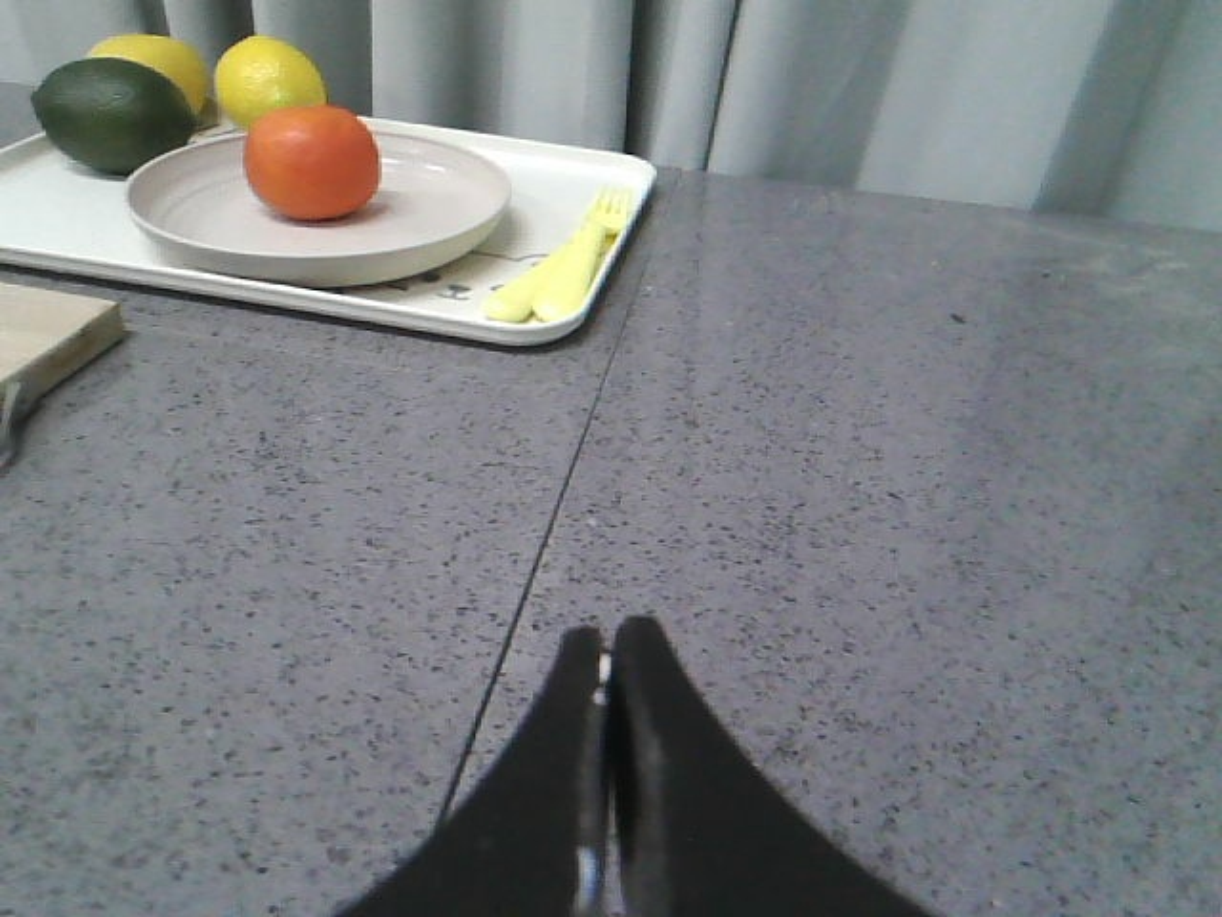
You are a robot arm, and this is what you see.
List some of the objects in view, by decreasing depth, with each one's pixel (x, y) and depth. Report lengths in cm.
yellow lemon: [176, 60], 61.4 cm
yellow lemon: [258, 75], 59.0 cm
white plate: [434, 203], 55.7 cm
green avocado: [109, 115], 53.3 cm
white tray: [56, 213], 51.9 cm
orange tomato: [312, 163], 49.0 cm
yellow plastic fork: [554, 289], 46.0 cm
wooden board: [46, 337], 37.9 cm

